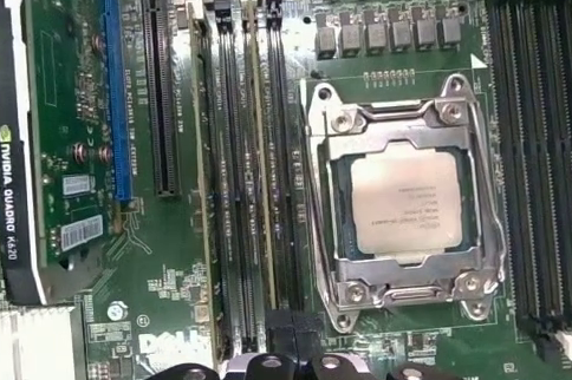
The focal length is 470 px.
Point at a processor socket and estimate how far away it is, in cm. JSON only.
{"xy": [405, 198], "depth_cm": 18.8}
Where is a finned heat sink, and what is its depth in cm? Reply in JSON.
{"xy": [17, 364], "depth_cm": 18.2}
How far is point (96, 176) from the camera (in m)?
0.164
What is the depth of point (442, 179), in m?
0.188
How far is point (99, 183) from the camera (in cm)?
16.6
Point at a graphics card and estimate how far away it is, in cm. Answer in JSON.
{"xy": [17, 146], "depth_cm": 12.6}
